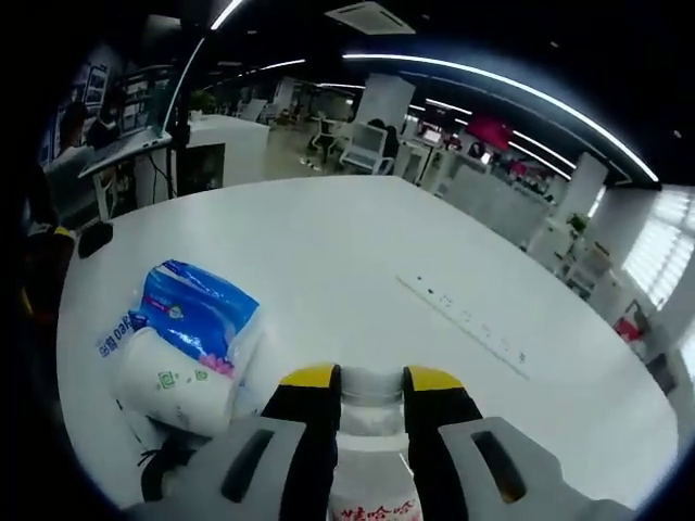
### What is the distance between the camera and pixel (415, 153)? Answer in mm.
About 3432 mm

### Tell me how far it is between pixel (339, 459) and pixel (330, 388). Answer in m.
About 0.135 m

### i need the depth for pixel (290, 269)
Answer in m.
About 0.324 m

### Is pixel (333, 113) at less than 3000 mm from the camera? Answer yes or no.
No

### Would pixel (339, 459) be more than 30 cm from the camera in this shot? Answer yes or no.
No

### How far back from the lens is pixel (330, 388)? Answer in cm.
About 8.5 cm

